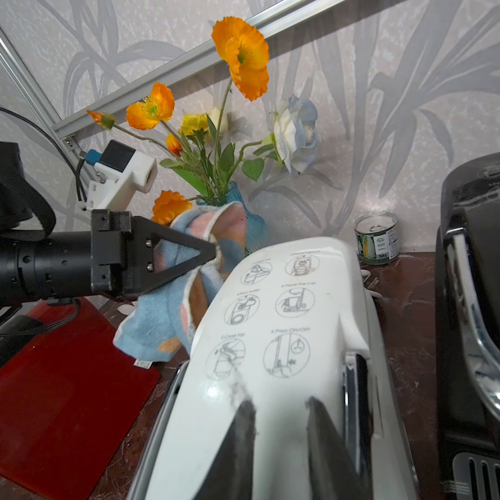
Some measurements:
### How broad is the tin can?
Approximately 0.067 metres.

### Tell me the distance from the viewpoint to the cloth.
Approximately 0.273 metres.

